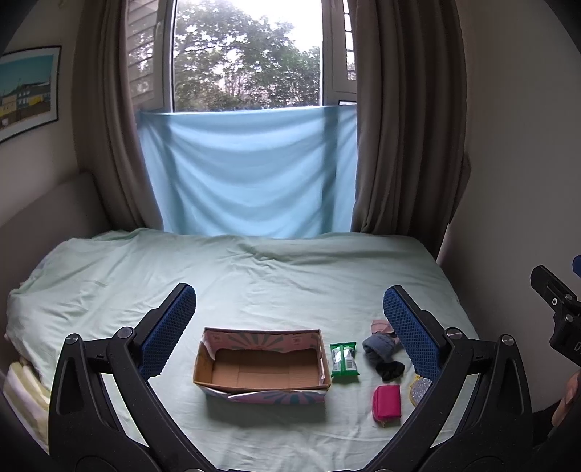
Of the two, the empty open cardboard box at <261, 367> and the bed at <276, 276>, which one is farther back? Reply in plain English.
The more distant is the bed.
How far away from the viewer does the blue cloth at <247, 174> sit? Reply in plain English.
That's 111.4 cm.
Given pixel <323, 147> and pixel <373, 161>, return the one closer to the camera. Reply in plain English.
Pixel <373, 161>, by the look of it.
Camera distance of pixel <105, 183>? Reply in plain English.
Maybe 94.1 cm.
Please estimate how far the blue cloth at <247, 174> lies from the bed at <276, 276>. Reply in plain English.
Roughly 56.7 cm in a straight line.
